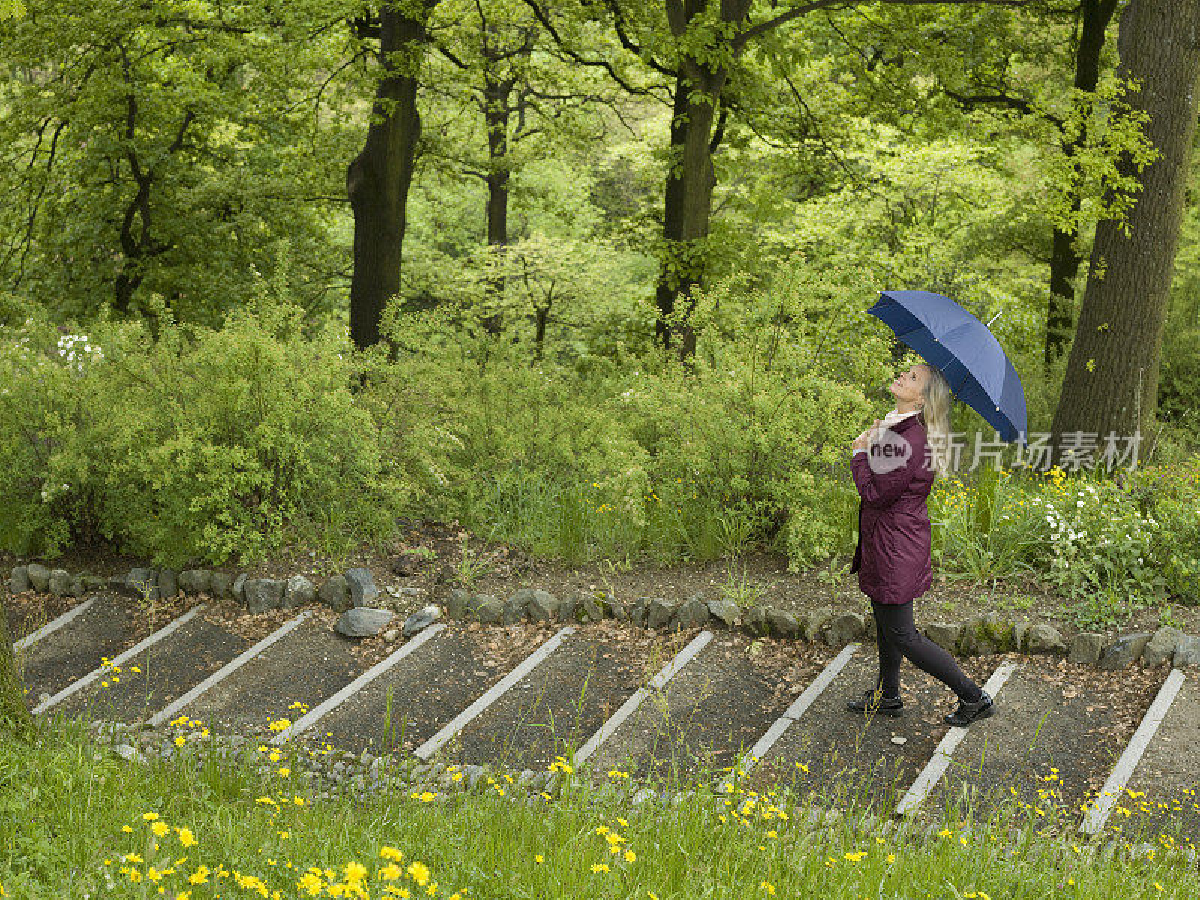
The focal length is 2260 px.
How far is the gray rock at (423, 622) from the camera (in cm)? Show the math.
Endpoints: (401, 633), (440, 609)
Real size ≈ 30.0 cm
Apparent size = sqrt((440 - 401)^2 + (633 - 609)^2) = 46 px
Distance = focal length * real size / apparent size = 2260 * 30.0 / 46 = 1473.9 cm
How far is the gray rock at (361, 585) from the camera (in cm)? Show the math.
Endpoints: (356, 568), (367, 606)
Real size ≈ 27.1 cm
Apparent size = sqrt((367 - 356)^2 + (606 - 568)^2) = 40 px
Distance = focal length * real size / apparent size = 2260 * 27.1 / 40 = 1531.2 cm
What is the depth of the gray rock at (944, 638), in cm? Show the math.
Endpoints: (923, 631), (961, 631)
Real size ≈ 21.0 cm
Apparent size = 961 - 923 = 38 px
Distance = focal length * real size / apparent size = 2260 * 21.0 / 38 = 1248.9 cm
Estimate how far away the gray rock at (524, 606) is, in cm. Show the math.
Endpoints: (502, 616), (545, 616)
Real size ≈ 28.6 cm
Apparent size = 545 - 502 = 43 px
Distance = focal length * real size / apparent size = 2260 * 28.6 / 43 = 1503.2 cm
